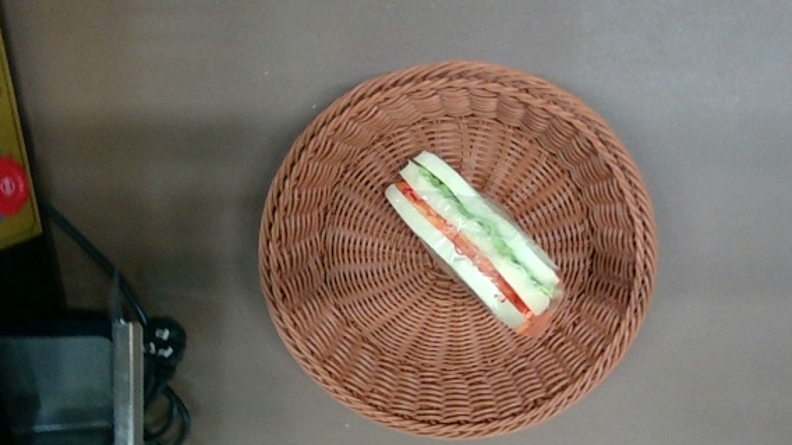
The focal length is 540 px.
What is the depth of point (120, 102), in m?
0.41
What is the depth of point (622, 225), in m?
0.40
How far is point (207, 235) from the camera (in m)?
0.45
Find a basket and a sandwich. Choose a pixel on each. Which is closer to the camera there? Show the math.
Basket: at (350, 338), depth: about 45.7 cm
Sandwich: at (476, 243), depth: about 34.7 cm
Compare the depths: 34.7 < 45.7
Answer: sandwich
